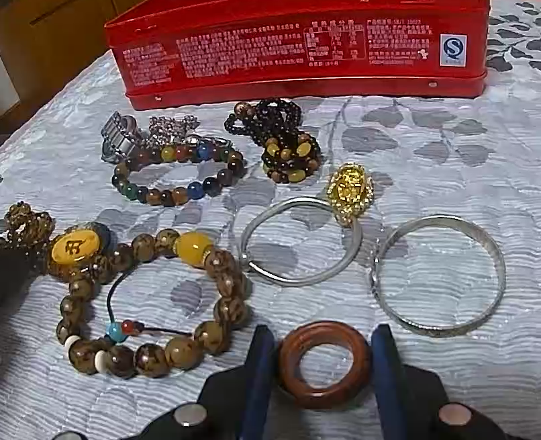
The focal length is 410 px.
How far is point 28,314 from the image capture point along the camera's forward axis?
0.166 metres

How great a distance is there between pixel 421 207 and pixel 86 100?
0.305 m

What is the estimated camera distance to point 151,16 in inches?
9.01

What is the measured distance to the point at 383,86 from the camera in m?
0.227

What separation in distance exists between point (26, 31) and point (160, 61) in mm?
1455

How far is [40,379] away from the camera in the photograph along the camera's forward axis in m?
0.139

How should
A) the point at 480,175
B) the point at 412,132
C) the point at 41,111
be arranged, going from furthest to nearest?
the point at 41,111 > the point at 412,132 > the point at 480,175

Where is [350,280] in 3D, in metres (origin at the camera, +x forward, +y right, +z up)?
(0.145, 0.029, -0.022)

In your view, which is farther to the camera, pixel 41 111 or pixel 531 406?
pixel 41 111

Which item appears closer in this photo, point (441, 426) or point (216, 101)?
point (441, 426)

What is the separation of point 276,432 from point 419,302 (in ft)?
0.208

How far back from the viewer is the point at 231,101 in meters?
0.263

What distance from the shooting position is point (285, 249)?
0.162 meters

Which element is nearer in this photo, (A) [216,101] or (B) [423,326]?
(B) [423,326]

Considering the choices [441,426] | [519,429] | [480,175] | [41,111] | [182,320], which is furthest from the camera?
[41,111]

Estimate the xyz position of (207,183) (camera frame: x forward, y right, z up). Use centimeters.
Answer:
(19.2, -3.0, 1.7)

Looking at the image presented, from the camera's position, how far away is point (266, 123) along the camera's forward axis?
0.212 meters

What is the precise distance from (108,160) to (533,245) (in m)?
0.232

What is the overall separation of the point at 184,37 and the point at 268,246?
15.2cm

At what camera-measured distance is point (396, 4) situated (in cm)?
19.0

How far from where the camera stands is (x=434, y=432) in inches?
2.74

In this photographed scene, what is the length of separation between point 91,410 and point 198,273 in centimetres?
6.8

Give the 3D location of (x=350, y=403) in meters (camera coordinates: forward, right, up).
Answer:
(0.111, 0.022, -0.054)
